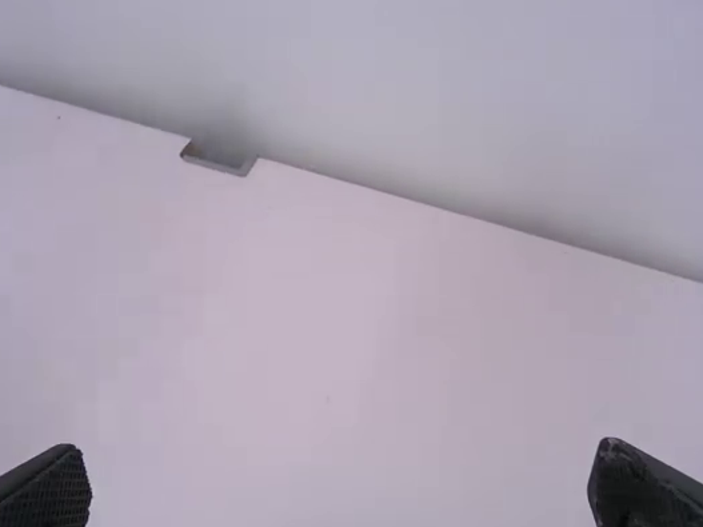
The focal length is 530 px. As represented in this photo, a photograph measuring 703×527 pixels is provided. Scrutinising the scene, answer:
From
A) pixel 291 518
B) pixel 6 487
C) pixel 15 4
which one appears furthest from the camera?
pixel 15 4

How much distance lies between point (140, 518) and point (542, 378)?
0.877 ft

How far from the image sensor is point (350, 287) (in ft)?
1.282

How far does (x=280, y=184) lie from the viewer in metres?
0.457

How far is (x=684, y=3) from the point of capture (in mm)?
325

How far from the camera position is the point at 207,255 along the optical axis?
1.287 feet

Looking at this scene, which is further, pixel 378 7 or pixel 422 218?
pixel 422 218

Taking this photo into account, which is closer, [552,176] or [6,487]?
[6,487]

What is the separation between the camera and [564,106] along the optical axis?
0.389 metres

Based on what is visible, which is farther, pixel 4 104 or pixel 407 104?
pixel 4 104

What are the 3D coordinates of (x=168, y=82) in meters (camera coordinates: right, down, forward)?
(-0.164, -0.163, 0.468)

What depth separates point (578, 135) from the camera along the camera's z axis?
0.402m

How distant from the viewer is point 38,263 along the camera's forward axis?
366mm

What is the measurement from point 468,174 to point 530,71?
0.100m

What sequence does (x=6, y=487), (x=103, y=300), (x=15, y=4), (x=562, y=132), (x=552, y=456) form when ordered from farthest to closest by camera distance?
(x=15, y=4) > (x=562, y=132) > (x=103, y=300) > (x=552, y=456) > (x=6, y=487)

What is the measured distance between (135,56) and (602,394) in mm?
463

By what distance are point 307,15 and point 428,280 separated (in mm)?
218

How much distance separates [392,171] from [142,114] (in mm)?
249

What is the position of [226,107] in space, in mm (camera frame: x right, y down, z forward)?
(-113, -140, 472)

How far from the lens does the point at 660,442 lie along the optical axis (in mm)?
342

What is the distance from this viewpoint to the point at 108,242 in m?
0.387

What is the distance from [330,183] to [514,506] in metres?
0.292

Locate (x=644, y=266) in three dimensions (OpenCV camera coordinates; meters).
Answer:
(0.260, 0.003, 0.471)
